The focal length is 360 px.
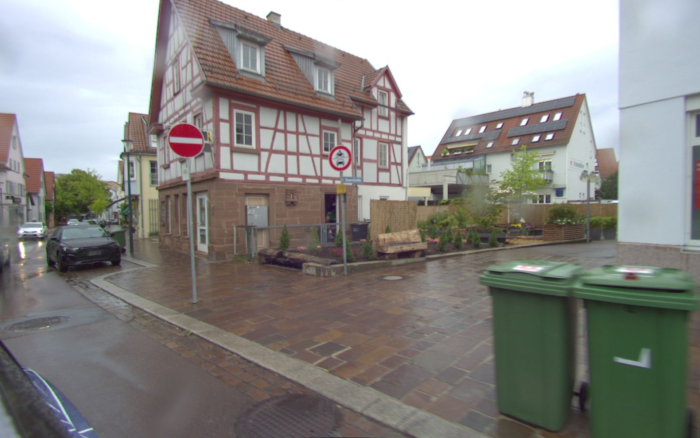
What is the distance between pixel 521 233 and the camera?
18.1 m

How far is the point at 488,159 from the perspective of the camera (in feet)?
143

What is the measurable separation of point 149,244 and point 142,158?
7.39 metres

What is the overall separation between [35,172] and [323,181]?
66.2m

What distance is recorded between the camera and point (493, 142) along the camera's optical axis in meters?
44.0

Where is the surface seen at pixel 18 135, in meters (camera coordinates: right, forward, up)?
(-42.74, 47.65, 10.42)

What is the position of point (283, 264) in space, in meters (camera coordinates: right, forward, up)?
(-1.70, 10.09, -1.25)

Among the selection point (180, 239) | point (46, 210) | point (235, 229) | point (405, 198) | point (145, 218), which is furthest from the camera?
point (46, 210)

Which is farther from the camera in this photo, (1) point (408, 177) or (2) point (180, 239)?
(1) point (408, 177)

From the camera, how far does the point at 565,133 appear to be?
3843cm

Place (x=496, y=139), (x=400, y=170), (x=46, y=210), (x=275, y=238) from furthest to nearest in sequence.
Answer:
(x=46, y=210) > (x=496, y=139) > (x=400, y=170) > (x=275, y=238)

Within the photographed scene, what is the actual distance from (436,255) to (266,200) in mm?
6385

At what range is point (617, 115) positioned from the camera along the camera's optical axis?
7.20 metres

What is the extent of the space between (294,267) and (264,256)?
104 centimetres

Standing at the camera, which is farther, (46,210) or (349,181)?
(46,210)

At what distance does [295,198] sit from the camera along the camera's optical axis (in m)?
13.8

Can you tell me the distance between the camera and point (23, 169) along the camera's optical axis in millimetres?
49811

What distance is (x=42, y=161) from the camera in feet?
198

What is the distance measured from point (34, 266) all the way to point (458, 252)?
15827 mm

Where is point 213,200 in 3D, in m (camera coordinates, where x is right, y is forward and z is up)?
(-4.38, 12.11, 0.55)

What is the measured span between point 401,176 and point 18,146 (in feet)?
179

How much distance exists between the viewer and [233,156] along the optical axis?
40.4 feet

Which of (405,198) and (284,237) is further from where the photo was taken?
(405,198)
